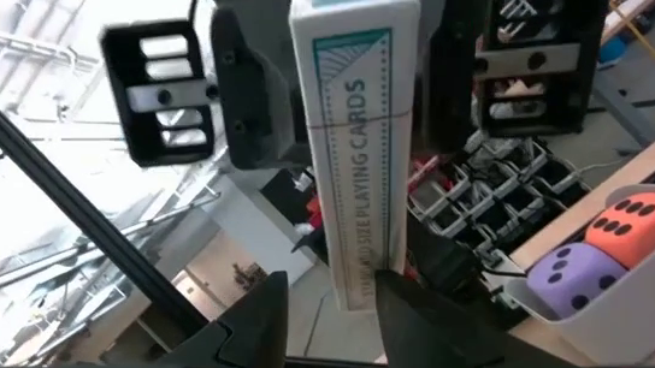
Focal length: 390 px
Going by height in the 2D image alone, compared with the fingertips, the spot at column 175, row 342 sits lower.
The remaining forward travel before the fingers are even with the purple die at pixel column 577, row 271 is 0.28 m.
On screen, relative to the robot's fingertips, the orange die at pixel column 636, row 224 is higher.
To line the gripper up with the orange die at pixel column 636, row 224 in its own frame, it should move 0.34 m to the right and 0.09 m down.
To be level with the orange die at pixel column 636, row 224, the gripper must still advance 0.28 m.
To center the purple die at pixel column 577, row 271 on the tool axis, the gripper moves 0.29 m to the right and 0.14 m down.
